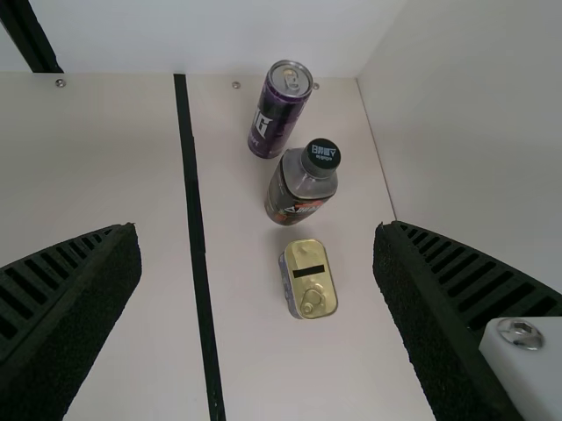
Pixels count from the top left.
1. Pixel column 171, row 203 is how far from the camera?
47.5 centimetres.
2. Pixel column 223, row 236 is how far from the camera?
47.7 centimetres.
3. Pixel column 241, row 265 is how far from the camera?
47.0 centimetres.
4. Pixel column 297, row 314 is how far from the camera?
43.2 centimetres.
5. Pixel column 319, row 324 is how far from the camera?
46.7 centimetres.
6. Pixel column 59, row 231 is how far from the camera?
42.8 centimetres.
7. Range to pixel column 255, row 46?
52.4 centimetres.
